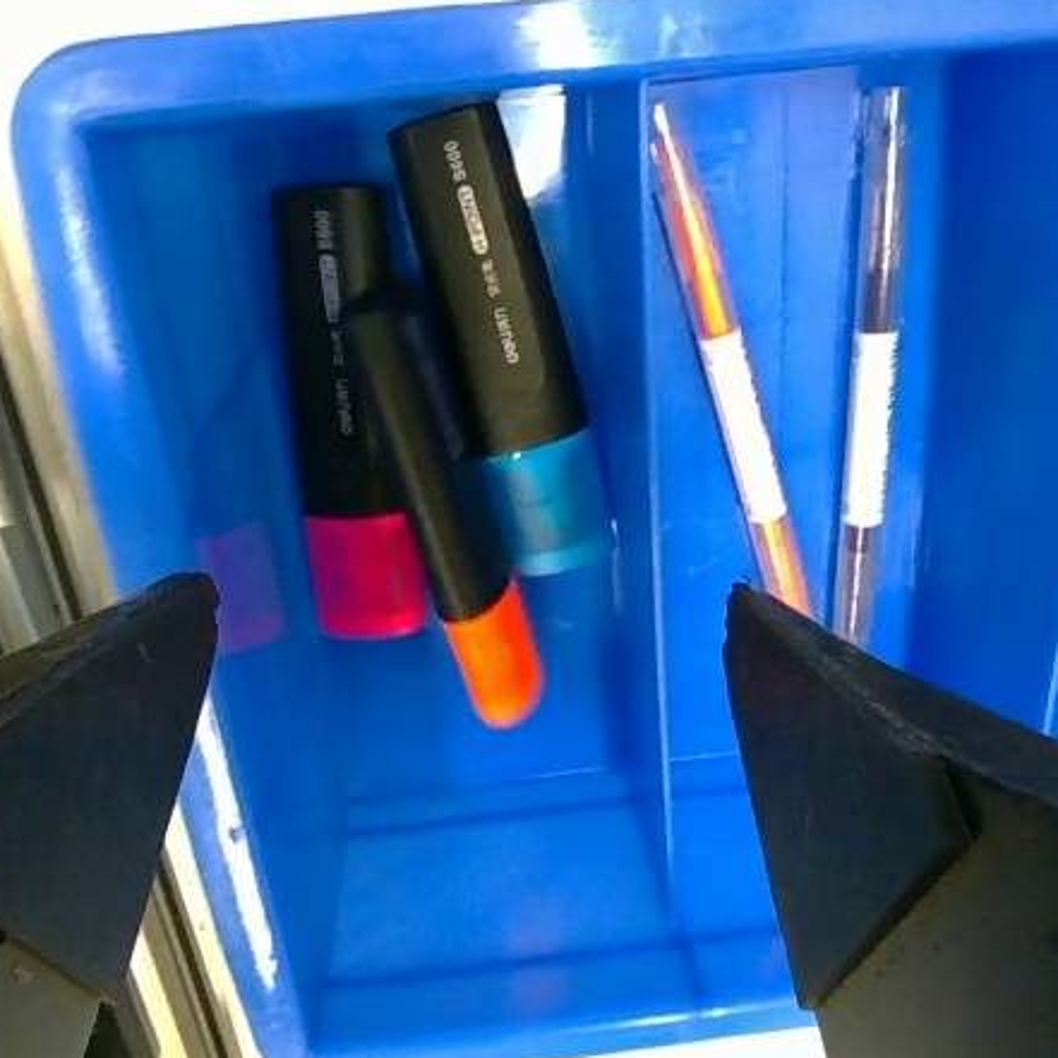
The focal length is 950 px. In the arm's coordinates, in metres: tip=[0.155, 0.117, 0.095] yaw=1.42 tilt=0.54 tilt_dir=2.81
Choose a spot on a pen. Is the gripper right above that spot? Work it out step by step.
Pen: pixel (684, 214)
Spot straight below the gripper: (446, 475)
Offset right in the image ≈ 0.055 m
Offset up in the image ≈ 0.054 m
Image right, in the arm's axes = (cos(yaw), sin(yaw)) = (cos(1.42), sin(1.42)) = (0.150, 0.989)
Image up, in the arm's axes = (-sin(yaw), cos(yaw)) = (-0.989, 0.150)
Move = offset right · image right + offset up · image up = 0.055 · (0.150, 0.989) + 0.054 · (-0.989, 0.150) = (-0.045, 0.062) m
Goal = tip + move = (0.155, 0.117) + (-0.045, 0.062) = (0.110, 0.179) m
Length of the move = √((-0.045)² + 0.062²) = 0.077 m
Lined up (within 0.02 m)? 0.077 ≥ 0.02, so no
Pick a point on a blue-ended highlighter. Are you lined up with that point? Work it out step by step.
Blue-ended highlighter: pixel (466, 207)
Spot straight below the gripper: (446, 475)
Offset right in the image ≈ 0.006 m
Offset up in the image ≈ 0.056 m
Image right, in the arm's axes = (cos(yaw), sin(yaw)) = (cos(1.42), sin(1.42)) = (0.150, 0.989)
Image up, in the arm's axes = (-sin(yaw), cos(yaw)) = (-0.989, 0.150)
Move = offset right · image right + offset up · image up = 0.006 · (0.150, 0.989) + 0.056 · (-0.989, 0.150) = (-0.054, 0.014) m
Goal = tip + move = (0.155, 0.117) + (-0.054, 0.014) = (0.101, 0.131) m
Length of the move = √((-0.054)² + 0.014²) = 0.056 m
Lined up (within 0.02 m)? 0.056 ≥ 0.02, so no
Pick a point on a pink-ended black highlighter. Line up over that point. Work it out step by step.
Pink-ended black highlighter: pixel (334, 231)
Spot straight below the gripper: (446, 475)
Offset right in the image ≈ -0.022 m
Offset up in the image ≈ 0.051 m
Image right, in the arm's axes = (cos(yaw), sin(yaw)) = (cos(1.42), sin(1.42)) = (0.150, 0.989)
Image up, in the arm's axes = (-sin(yaw), cos(yaw)) = (-0.989, 0.150)
Move = offset right · image right + offset up · image up = -0.022 · (0.150, 0.989) + 0.051 · (-0.989, 0.150) = (-0.054, -0.014) m
Goal = tip + move = (0.155, 0.117) + (-0.054, -0.014) = (0.101, 0.103) m
Length of the move = √((-0.054)² + (-0.014)²) = 0.056 m
Lined up already (within 0.02 m)? 0.056 ≥ 0.02, so no
